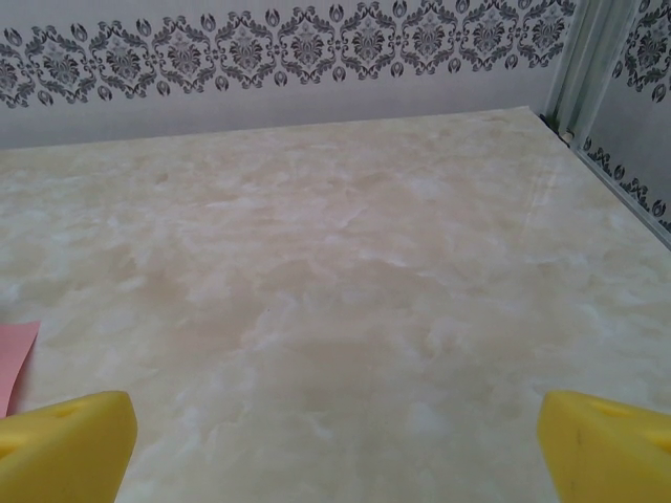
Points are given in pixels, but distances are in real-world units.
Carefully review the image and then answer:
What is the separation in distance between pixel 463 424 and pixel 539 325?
0.263 ft

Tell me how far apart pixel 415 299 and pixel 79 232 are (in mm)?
248

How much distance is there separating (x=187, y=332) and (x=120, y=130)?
294 mm

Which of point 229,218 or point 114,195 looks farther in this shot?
point 114,195

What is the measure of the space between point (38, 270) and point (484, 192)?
1.082ft

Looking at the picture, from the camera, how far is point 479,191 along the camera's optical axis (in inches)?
13.05

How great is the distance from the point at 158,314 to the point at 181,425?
0.246 feet

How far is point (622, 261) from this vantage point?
27.0cm

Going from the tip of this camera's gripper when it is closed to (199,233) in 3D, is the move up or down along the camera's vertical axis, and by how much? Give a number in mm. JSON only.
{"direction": "up", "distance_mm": 52}

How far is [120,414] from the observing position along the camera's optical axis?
0.087 metres

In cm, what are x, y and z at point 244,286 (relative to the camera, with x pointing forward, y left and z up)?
(26.0, 5.7, -1.9)

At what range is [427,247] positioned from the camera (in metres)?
0.284

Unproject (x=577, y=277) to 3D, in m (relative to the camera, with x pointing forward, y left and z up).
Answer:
(0.261, -0.154, -0.014)

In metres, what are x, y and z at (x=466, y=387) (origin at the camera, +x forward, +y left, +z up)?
(0.208, -0.066, -0.067)

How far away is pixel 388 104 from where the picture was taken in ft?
1.407

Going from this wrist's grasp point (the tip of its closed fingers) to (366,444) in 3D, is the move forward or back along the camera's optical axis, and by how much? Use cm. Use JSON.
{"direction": "forward", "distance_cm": 9.5}

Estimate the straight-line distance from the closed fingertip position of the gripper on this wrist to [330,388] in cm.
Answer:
12.0

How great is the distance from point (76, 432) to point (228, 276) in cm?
19.6

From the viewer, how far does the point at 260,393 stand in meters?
0.208

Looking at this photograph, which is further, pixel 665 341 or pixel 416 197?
pixel 416 197

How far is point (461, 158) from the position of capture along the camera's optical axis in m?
0.369

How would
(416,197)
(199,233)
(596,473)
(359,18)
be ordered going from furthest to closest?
(359,18) > (416,197) > (199,233) > (596,473)

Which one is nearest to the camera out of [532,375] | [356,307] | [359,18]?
[532,375]

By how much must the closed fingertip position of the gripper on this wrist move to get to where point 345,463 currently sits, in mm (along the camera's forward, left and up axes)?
(89, -4, -57)

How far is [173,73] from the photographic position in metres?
0.397

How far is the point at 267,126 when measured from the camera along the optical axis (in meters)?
0.433

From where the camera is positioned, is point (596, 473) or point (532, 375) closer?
point (596, 473)
